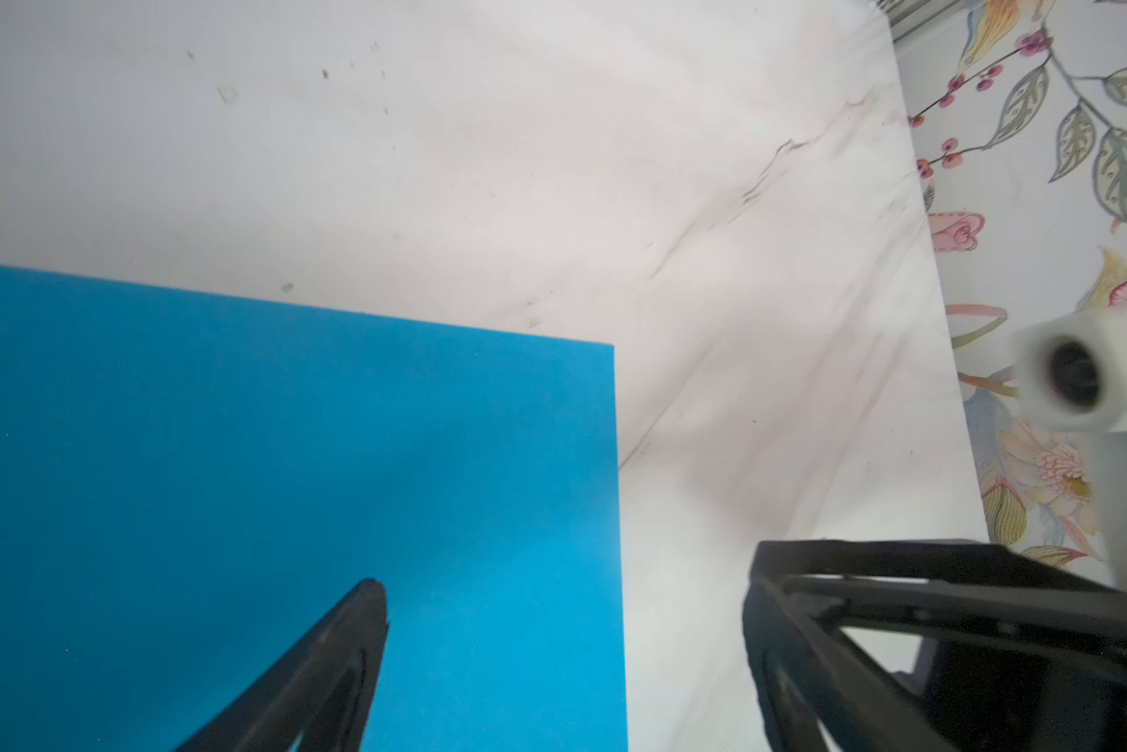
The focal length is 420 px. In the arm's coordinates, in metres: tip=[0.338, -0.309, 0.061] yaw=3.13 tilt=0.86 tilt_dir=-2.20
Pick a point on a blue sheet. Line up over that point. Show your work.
Blue sheet: at (226, 455)
Spot straight below the gripper: (471, 562)
Gap right in the picture: about -0.066 m
Gap up in the picture: about 0.031 m
Picture right, in the arm's axes = (cos(yaw), sin(yaw)) = (cos(3.13), sin(3.13)) = (-1.000, 0.012)
Picture up, in the arm's axes = (-sin(yaw), cos(yaw)) = (-0.012, -1.000)
Move = gap right * picture right + gap up * picture up = -0.066 * (-1.000, 0.012) + 0.031 * (-0.012, -1.000) = (0.066, -0.032) m
New position = tip + move = (0.338, -0.309) + (0.066, -0.032) = (0.404, -0.341) m
Distance to move = sqrt(0.066^2 + (-0.032)^2) = 0.073 m
Lined up to begin with (within 0.02 m)? 0.073 >= 0.02, so no
